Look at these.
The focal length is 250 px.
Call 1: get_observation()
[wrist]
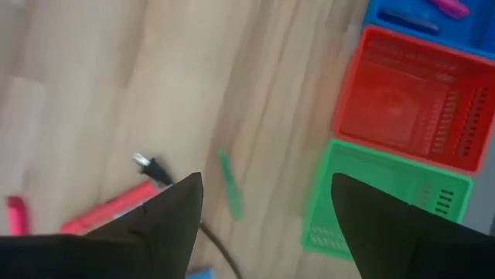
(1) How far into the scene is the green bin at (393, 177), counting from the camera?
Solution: 30.4 cm.
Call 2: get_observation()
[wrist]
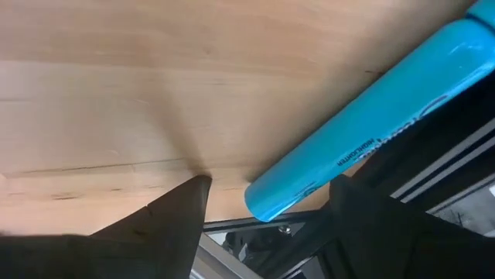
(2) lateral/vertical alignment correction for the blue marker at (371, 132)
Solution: 3.2 cm right / 2.9 cm up.
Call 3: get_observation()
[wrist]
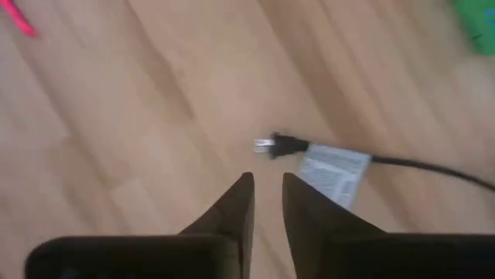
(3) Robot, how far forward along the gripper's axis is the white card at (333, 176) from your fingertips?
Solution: 12.0 cm.
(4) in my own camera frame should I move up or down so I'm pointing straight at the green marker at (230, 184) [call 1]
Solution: Down.
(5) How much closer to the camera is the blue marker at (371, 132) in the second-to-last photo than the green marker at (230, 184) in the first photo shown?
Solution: 21.7 cm.
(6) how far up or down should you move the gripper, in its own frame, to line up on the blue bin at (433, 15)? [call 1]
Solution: 9.2 cm up.
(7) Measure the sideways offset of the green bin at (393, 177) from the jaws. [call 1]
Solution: 17.0 cm right.
